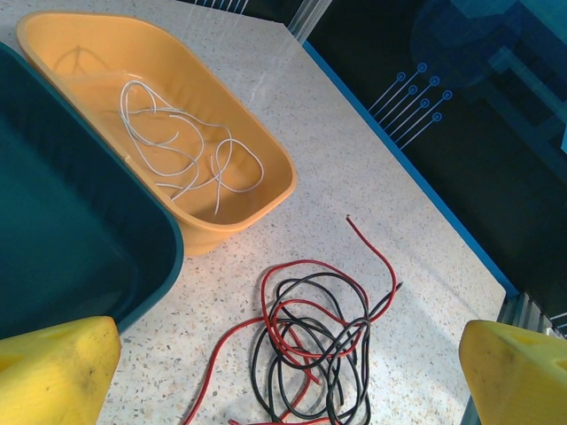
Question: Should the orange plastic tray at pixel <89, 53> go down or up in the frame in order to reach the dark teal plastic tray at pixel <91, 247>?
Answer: down

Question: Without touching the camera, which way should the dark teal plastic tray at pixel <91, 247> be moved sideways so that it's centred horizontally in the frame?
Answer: right

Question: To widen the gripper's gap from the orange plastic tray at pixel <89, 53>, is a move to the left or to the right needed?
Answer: right

